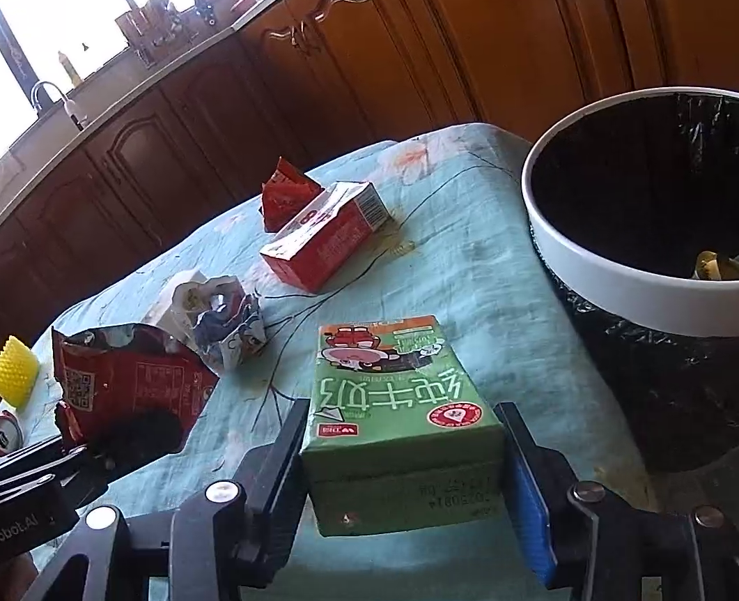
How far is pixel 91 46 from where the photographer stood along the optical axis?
142.5 centimetres

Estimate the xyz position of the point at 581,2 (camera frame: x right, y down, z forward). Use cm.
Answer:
(32.3, -47.2, 49.4)

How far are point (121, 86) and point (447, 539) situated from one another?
2.041 metres

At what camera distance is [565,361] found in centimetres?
16.1

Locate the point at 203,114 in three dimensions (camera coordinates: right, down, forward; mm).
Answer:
(-620, -674, 1387)

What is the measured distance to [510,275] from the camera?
205 mm

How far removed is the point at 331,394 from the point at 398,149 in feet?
1.084

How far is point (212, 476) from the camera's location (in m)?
0.208

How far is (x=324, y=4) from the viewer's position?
920 millimetres

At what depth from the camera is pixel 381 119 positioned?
3.757 ft

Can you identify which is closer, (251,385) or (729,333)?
(729,333)

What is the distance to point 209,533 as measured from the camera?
2.48 inches

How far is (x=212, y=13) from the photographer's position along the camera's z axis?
1526mm

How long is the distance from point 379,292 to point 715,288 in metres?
0.175

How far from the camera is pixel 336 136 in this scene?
138.8cm

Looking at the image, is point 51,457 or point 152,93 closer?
point 51,457

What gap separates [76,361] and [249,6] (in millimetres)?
1906

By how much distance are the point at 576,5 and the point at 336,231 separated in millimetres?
590

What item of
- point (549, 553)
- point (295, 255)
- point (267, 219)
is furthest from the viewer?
point (267, 219)

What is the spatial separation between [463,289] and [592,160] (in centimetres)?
14.3

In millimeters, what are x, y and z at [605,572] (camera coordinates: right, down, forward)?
(36, 43, 50)

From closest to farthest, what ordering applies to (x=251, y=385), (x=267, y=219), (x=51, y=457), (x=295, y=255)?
(x=51, y=457), (x=251, y=385), (x=295, y=255), (x=267, y=219)

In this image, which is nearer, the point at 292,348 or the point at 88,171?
the point at 292,348
